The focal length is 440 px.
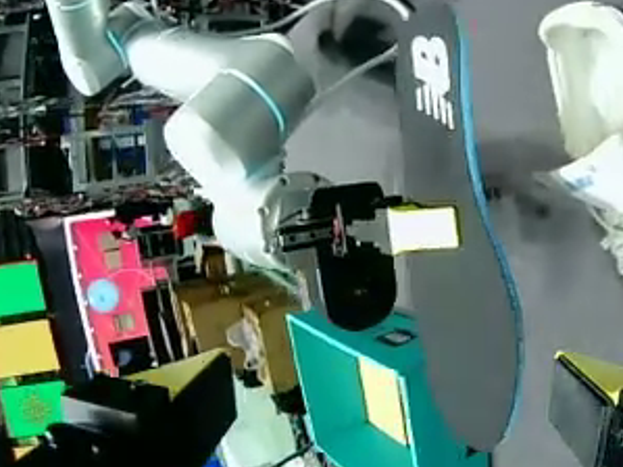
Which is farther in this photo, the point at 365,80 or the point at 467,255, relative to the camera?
the point at 365,80

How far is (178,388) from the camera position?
0.275ft

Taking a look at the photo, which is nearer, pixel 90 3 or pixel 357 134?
pixel 90 3

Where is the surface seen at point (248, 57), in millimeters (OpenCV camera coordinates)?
(-72, -183, 440)

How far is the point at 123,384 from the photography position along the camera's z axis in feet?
0.251

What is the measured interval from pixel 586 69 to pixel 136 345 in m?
7.290

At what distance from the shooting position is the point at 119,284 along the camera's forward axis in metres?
6.461

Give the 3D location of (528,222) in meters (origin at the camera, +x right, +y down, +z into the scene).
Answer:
(0.246, -0.011, 0.462)

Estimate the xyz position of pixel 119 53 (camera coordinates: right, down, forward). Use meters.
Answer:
(-0.318, -0.271, 0.614)

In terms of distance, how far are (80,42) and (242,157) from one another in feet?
1.259

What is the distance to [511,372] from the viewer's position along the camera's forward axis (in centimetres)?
19.6

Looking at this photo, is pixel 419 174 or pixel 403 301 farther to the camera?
pixel 403 301

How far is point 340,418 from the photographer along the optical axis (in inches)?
34.93

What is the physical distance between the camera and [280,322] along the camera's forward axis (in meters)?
2.909

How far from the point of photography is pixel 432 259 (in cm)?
24.9

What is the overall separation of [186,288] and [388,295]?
3572 millimetres

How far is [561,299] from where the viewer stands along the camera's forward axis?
43.4 cm

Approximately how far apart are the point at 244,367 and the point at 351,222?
3.047 m

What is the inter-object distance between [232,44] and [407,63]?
29.0 centimetres

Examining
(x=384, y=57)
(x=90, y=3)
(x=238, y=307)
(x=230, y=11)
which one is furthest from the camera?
(x=238, y=307)

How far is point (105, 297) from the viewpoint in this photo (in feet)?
20.924

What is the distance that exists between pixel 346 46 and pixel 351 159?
0.684 ft

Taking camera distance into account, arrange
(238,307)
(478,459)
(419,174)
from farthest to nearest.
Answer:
(238,307)
(478,459)
(419,174)
